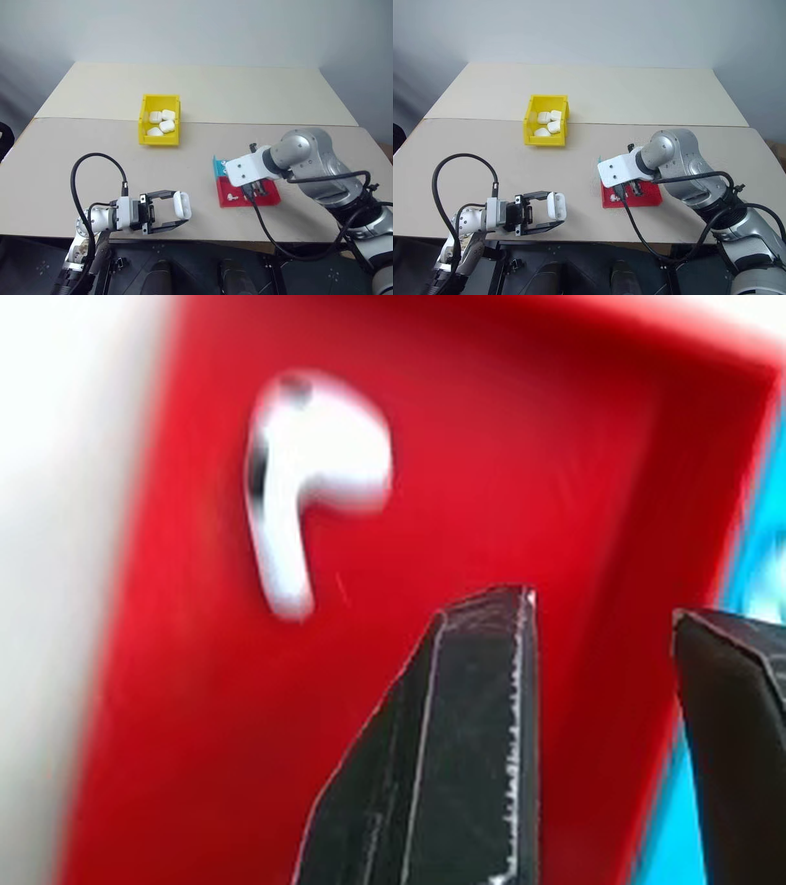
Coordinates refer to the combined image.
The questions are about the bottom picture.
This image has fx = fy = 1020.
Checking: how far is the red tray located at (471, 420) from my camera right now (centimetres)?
14cm

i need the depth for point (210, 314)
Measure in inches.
5in

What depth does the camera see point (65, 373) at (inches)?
5in

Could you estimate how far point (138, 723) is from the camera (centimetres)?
14cm

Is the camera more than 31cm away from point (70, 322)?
no

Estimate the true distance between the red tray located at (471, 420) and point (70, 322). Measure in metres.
0.05m

